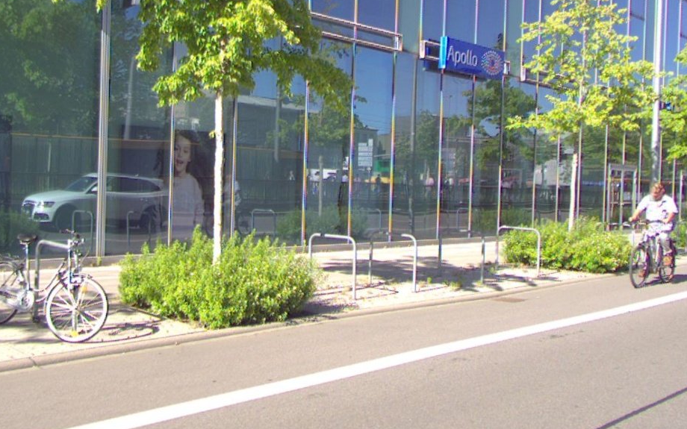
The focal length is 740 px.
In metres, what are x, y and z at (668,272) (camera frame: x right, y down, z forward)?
(6.20, 1.07, 15.81)

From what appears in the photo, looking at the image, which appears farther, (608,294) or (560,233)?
(560,233)

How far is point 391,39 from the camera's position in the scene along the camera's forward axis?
17.6 m

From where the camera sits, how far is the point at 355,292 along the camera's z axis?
10.8 meters

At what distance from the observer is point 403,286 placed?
39.5 ft

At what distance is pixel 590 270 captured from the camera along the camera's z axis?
15.5 m

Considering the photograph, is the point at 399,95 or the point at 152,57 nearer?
the point at 152,57

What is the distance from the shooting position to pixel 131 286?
877 cm

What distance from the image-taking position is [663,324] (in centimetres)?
966

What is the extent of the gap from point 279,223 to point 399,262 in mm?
7029

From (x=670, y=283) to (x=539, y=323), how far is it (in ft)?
18.4

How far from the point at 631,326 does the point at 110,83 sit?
839 cm

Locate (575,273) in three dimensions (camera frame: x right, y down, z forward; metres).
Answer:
(4.26, 1.05, 14.99)

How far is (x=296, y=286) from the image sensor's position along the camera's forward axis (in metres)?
8.88

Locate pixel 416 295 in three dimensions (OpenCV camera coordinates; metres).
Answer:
(1.01, 1.12, 11.05)

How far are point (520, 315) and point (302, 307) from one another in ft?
8.96

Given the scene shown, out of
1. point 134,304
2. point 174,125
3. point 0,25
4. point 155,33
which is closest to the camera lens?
point 134,304

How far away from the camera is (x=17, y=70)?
501 inches

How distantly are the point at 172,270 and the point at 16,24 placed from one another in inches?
240

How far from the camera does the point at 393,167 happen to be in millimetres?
17858

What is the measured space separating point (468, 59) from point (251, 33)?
37.8 ft

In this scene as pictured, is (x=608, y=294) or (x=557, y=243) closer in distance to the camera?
(x=608, y=294)

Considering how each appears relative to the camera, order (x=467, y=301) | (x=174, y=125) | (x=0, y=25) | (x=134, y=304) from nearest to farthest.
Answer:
(x=134, y=304), (x=467, y=301), (x=0, y=25), (x=174, y=125)
